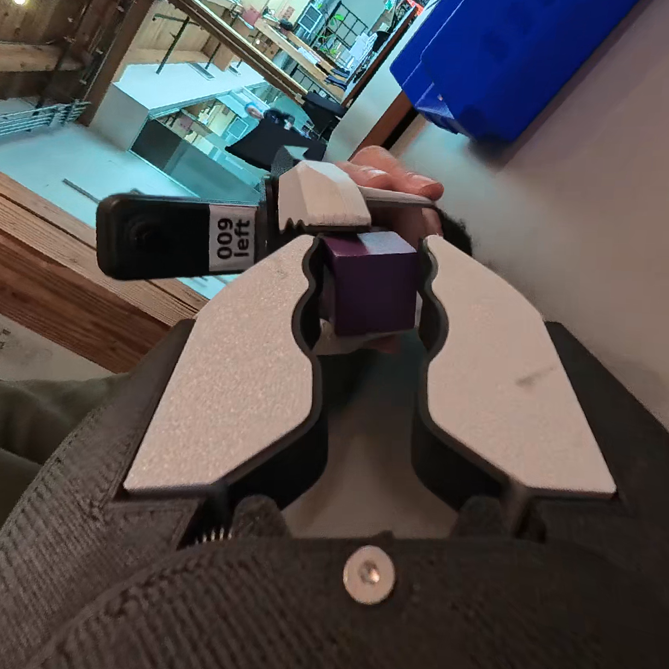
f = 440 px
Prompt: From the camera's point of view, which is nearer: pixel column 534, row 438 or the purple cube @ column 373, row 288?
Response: pixel column 534, row 438

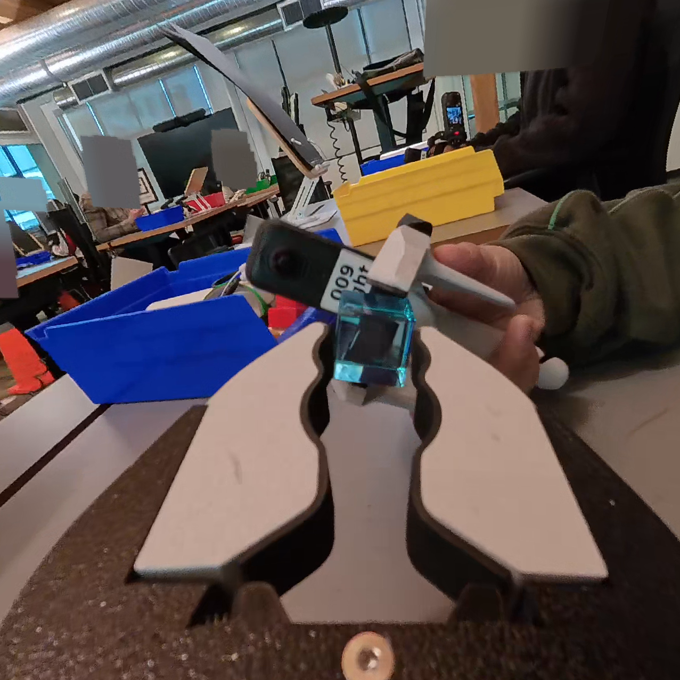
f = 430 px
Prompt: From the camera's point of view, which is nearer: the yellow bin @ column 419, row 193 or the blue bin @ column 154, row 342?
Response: blue bin

